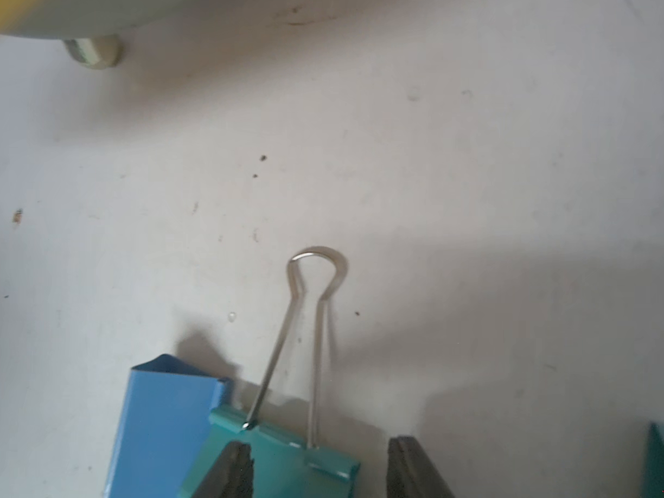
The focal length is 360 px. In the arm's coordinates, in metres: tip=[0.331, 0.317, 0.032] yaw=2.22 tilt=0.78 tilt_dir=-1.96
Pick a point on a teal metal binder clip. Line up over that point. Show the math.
Teal metal binder clip: at (304, 474)
Going straight down, the gripper lands at: (321, 433)
Offset right in the image ≈ -0.003 m
Offset up in the image ≈ -0.009 m
Image right, in the arm's axes = (cos(yaw), sin(yaw)) = (cos(2.22), sin(2.22)) = (-0.605, 0.797)
Image up, in the arm's axes = (-sin(yaw), cos(yaw)) = (-0.797, -0.605)
Move = offset right · image right + offset up · image up = -0.003 · (-0.605, 0.797) + (-0.009) · (-0.797, -0.605) = (0.009, 0.003) m
Target = tip + move = (0.331, 0.317) + (0.009, 0.003) = (0.340, 0.320) m
Distance to move = √(0.009² + 0.003²) = 0.009 m
Lined up already (within 0.02 m)? 0.009 < 0.02, so yes
